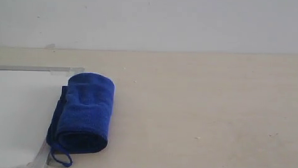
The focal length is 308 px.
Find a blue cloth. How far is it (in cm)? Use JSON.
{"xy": [82, 113], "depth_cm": 40.2}
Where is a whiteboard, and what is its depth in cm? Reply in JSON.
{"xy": [4, 113], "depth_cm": 46.7}
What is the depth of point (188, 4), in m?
0.62
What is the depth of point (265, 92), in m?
0.55
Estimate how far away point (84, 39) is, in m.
0.67
